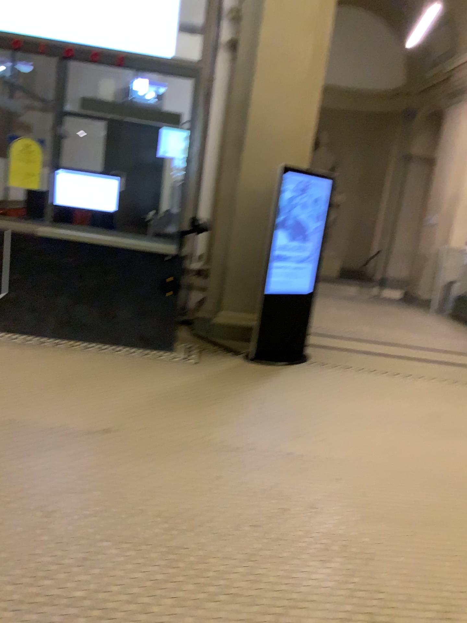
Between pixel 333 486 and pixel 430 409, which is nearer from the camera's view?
pixel 333 486

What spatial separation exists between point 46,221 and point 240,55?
2.24m

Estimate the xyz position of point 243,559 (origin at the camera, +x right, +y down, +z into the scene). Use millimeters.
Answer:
(42, 1017, 2055)

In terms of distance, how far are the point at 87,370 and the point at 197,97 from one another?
246 centimetres

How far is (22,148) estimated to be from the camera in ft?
14.4

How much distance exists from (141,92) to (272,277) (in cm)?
205

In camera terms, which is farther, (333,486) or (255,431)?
(255,431)

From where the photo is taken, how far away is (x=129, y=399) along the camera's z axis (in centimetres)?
348

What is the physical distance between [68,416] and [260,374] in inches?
69.1

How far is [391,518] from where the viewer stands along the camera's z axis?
8.17ft

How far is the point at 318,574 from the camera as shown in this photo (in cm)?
204

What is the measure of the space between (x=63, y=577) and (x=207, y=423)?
1.52 meters

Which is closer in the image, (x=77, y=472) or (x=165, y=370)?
(x=77, y=472)

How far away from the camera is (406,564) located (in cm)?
217

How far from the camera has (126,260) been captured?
15.1ft

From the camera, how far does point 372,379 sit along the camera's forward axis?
460 cm

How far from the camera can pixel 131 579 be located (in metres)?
1.87

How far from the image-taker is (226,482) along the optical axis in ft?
8.58

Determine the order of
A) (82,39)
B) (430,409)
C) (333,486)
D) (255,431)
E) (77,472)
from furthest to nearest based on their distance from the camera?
(82,39) > (430,409) > (255,431) > (333,486) > (77,472)

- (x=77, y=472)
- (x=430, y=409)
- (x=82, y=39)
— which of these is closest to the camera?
(x=77, y=472)

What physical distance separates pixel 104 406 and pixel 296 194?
2.54 m

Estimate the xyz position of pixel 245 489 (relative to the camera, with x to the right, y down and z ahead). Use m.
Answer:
(0.07, 0.92, 2.57)

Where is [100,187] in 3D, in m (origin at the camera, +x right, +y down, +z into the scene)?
(-1.21, -1.07, 4.70)
